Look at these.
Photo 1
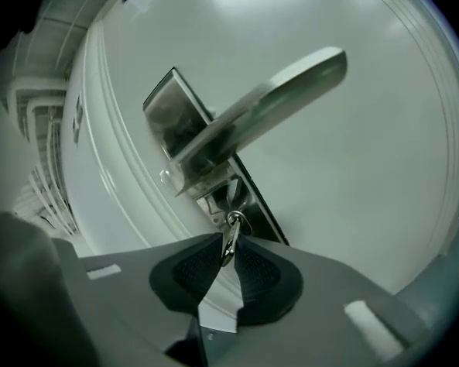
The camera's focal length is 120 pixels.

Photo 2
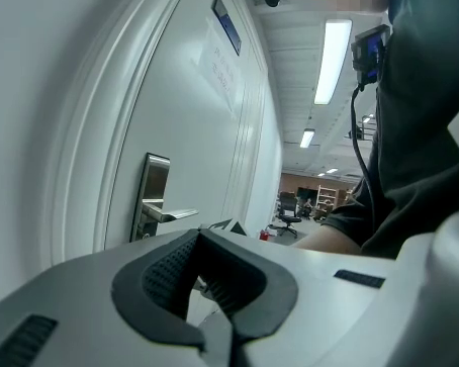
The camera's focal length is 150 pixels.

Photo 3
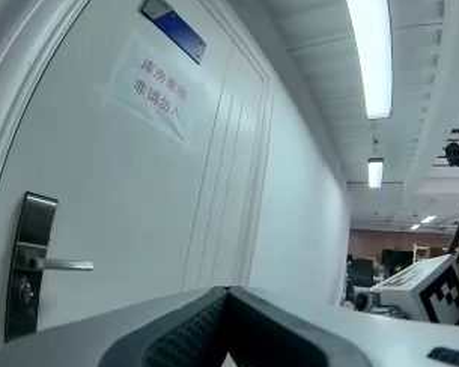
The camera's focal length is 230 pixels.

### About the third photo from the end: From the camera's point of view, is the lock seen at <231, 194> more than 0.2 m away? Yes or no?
No.

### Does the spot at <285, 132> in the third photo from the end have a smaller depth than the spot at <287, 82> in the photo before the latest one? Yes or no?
Yes.

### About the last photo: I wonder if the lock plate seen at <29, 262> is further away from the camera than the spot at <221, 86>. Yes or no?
No.

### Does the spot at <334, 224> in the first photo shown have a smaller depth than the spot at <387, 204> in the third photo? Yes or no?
Yes.

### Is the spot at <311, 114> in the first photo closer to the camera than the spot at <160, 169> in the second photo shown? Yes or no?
Yes.

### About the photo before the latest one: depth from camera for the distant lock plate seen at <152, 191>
Around 0.319 m.

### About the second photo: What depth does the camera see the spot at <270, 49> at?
Around 1.278 m.

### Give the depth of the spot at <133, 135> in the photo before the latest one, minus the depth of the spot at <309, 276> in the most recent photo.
-1.778 m.

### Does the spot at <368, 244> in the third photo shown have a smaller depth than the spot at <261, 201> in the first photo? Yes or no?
No.

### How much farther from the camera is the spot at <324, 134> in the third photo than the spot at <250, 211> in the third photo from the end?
2.297 m.

